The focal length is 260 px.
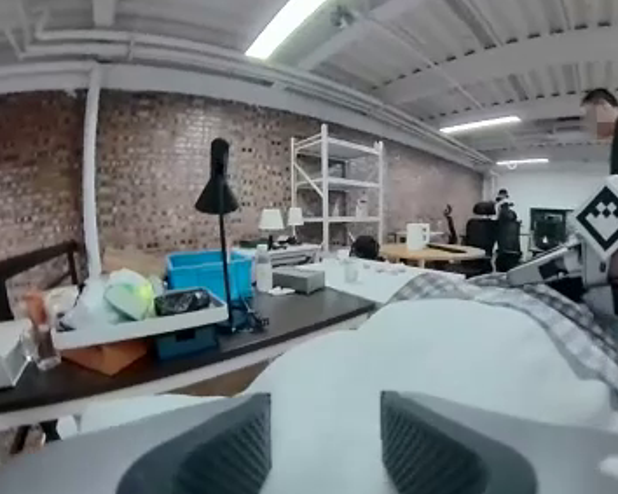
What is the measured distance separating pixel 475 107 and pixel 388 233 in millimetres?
2694

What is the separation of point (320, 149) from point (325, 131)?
0.38m

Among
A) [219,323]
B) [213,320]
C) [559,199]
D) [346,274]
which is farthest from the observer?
[559,199]

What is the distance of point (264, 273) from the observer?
1062 millimetres

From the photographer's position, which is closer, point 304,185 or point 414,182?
point 304,185

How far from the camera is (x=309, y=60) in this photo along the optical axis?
7.762 ft

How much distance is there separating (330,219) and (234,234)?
1.06 metres

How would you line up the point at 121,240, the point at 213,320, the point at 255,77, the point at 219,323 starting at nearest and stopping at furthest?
the point at 213,320
the point at 219,323
the point at 121,240
the point at 255,77

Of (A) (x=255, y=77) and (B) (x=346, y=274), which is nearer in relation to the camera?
(B) (x=346, y=274)

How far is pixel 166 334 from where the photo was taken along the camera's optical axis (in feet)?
1.76

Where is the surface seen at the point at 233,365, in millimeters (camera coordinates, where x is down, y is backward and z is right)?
(288, -596, -188)

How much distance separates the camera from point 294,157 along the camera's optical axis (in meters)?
3.08

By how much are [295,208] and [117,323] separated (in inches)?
86.90

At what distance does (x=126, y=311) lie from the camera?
1.643 feet

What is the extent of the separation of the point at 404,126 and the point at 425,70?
1.18 metres

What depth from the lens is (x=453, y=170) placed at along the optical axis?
214.67 inches

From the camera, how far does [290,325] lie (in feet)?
2.37

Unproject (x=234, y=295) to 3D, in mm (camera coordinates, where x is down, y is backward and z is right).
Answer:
(179, -951, -276)

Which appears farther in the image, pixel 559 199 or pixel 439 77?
pixel 559 199

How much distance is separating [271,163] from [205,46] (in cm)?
142.3

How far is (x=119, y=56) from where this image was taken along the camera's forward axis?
193.6 centimetres

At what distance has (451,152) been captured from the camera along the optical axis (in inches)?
206.05

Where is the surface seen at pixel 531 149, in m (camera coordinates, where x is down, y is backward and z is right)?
(-2.157, -4.401, 4.654)
